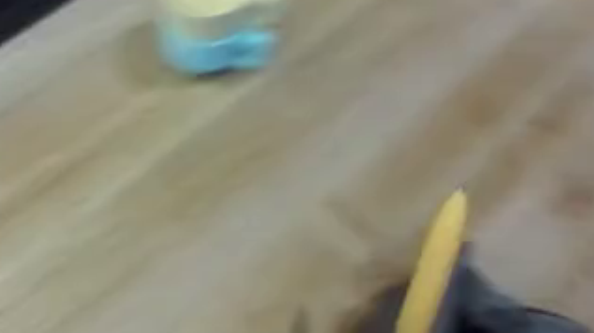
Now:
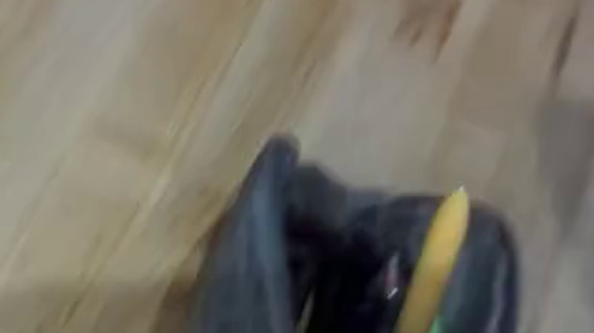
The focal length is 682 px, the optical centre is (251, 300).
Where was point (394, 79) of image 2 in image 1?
[541, 233]
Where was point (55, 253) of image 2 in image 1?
[286, 268]
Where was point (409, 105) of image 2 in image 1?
[546, 254]
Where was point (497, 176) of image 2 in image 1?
out of view
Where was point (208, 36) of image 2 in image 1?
[423, 166]
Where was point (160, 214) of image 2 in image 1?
[359, 267]
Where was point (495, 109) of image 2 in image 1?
out of view
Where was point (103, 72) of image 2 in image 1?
[349, 167]
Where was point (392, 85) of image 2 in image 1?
[538, 237]
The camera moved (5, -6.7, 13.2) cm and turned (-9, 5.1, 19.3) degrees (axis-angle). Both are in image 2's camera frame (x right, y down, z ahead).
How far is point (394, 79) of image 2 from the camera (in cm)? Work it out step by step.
In image 1: (541, 233)
Lens distortion: small
Corrected for the turn = (541, 233) rotated by (9, -5.1, -19.3) degrees = (426, 44)
Shift in y = 44 - 79 = -35 px
Pixels from centre = 44 - 300 = -256 px
Depth = (focal length × move down - pixels from centre × move ahead) / shift = (682 × (-6.7) - (-256) × 13.2) / (-35) = (-4569.4 - (-3379.2)) / (-35) = -1190.2 / (-35) = 34.0 cm
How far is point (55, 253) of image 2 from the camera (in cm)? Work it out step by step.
In image 1: (286, 268)
Lens distortion: small
Corrected for the turn = (286, 268) rotated by (9, -5.1, -19.3) degrees = (195, 161)
Shift in x = 195 - 55 = 140 px
Pixels from centre = 195 - 251 = -56 px
Depth = (focal length × move right - pixels from centre × move ahead) / shift = (682 × 5 - (-56) × 13.2) / 140 = (3410 - (-739.2)) / 140 = 4149.2 / 140 = 29.6 cm
